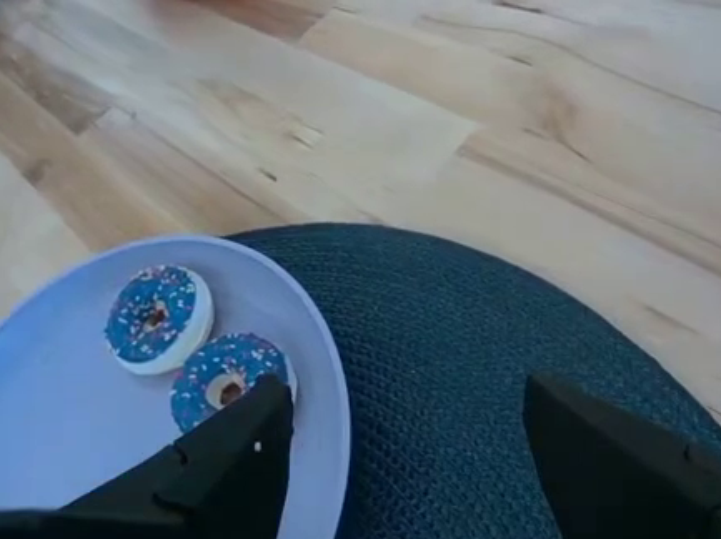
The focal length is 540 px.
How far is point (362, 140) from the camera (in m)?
0.277
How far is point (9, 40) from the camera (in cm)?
45.8
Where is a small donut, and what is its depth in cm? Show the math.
Location: (159, 326)
Endpoints: (118, 359), (201, 277)
Apparent span = √((201 − 118)² + (359 − 277)²) = 117 px
Physical span ≈ 4.7 cm
Distance from the camera = focal length × physical span / apparent span = 540 × 4.7 / 117 = 21.7 cm
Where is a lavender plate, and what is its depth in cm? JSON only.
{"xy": [44, 421], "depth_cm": 23.8}
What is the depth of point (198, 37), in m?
0.371
